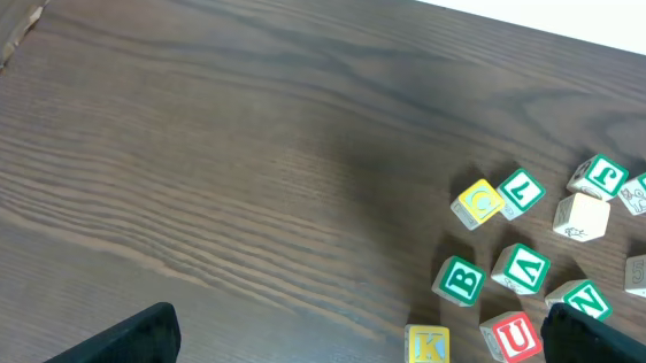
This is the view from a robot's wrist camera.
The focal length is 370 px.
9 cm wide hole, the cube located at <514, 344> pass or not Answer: yes
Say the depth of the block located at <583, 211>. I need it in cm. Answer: About 30.8 cm.
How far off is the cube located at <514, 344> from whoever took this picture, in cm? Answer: Roughly 27.8 cm.
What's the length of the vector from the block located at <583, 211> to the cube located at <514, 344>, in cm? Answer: 12.4 cm or so.
